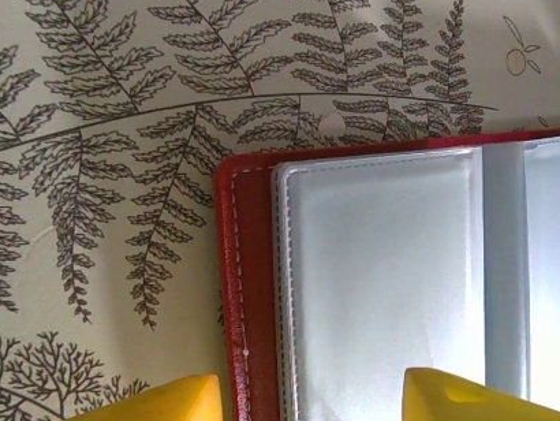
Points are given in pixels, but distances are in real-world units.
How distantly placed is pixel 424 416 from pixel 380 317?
44 mm

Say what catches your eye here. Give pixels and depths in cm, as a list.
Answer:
- card holder [381,271]: 12.0 cm

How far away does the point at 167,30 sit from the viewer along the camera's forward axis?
4.13 inches

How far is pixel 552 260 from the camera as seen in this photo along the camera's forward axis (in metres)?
0.152

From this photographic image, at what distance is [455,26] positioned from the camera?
0.140 metres

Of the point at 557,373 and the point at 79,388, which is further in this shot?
the point at 557,373

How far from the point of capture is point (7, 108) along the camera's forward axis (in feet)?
0.307

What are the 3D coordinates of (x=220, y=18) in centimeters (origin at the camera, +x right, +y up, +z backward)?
(-1.2, 4.0, -11.0)

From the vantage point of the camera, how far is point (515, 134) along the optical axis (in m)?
0.147

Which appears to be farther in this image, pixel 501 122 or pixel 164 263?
pixel 501 122

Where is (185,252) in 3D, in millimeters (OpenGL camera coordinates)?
(-19, -9, -111)

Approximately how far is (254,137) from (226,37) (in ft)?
0.071

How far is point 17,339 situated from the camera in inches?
3.83

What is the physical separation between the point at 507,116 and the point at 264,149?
80 mm

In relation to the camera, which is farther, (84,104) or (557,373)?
(557,373)

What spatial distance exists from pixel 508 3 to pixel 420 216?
2.93 inches

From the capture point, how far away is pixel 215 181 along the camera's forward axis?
0.108 m

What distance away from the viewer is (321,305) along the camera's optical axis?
11.4 centimetres
